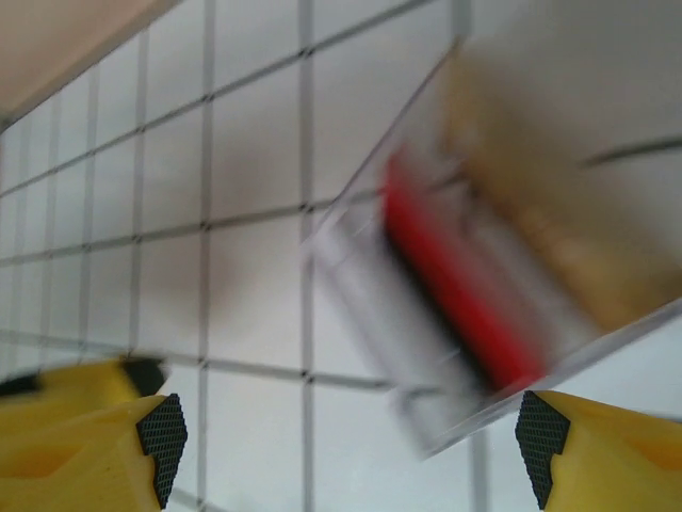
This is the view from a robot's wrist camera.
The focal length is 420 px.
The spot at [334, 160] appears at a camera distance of 24.7 centimetres.
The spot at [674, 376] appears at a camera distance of 14.9 centimetres.
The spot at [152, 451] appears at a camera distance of 8.1 centimetres.
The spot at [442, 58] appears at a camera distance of 21.0 centimetres.
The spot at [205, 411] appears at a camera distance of 30.1 centimetres.
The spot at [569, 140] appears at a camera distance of 17.3 centimetres.
